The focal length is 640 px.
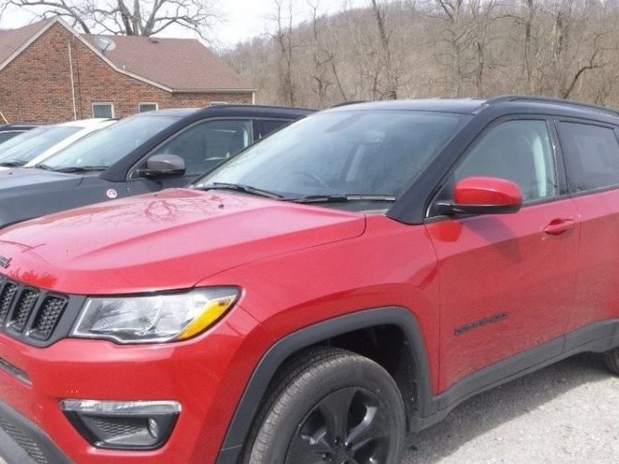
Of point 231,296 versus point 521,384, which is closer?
point 231,296

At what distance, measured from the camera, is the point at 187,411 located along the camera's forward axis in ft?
7.08

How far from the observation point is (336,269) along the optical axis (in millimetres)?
2482

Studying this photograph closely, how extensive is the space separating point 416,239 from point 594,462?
1.60 meters

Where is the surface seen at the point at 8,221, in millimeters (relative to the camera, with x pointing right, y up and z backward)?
(-2059, 71, -4490)

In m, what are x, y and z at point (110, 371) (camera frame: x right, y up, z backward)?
(-0.66, -0.46, -2.13)

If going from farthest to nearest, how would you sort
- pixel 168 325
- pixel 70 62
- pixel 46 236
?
pixel 70 62 > pixel 46 236 > pixel 168 325

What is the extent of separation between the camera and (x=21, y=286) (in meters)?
2.48

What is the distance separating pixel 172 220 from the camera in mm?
2757

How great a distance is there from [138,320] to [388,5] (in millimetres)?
36071

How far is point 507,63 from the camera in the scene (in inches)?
1210

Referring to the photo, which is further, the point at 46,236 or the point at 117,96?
the point at 117,96

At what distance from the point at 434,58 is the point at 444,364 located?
3285 cm

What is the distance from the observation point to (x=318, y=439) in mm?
2501

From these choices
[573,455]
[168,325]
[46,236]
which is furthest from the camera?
[573,455]

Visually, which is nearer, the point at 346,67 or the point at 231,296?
the point at 231,296

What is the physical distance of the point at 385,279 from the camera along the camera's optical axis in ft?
8.53

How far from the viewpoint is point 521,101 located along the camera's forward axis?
11.9ft

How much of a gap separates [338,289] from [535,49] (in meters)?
30.4

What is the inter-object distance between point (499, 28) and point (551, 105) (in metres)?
30.3

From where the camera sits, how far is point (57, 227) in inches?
113

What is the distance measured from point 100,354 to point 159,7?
169 feet

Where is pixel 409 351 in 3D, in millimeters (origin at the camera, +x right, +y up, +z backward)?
(438, -525, -2780)
